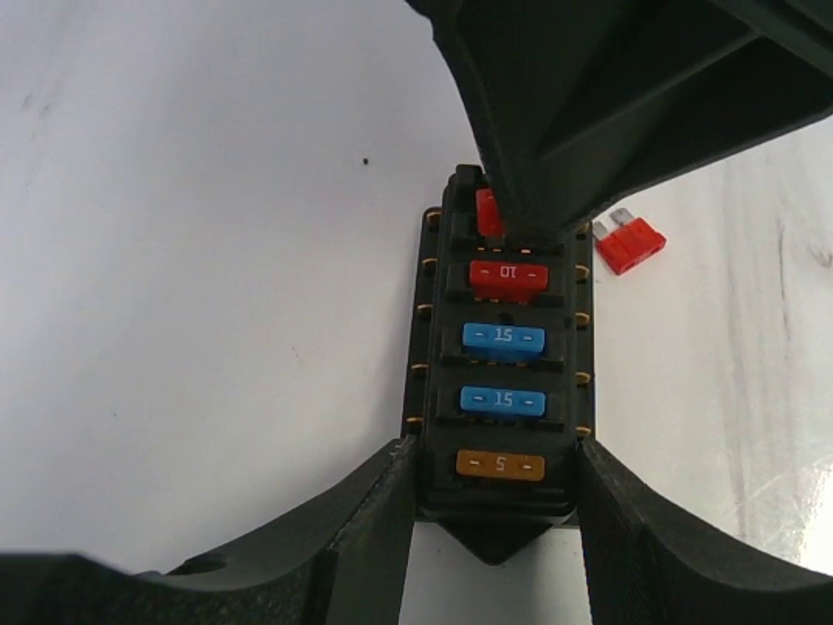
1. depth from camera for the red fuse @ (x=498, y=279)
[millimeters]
154 mm
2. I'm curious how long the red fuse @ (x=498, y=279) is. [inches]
0.8 in
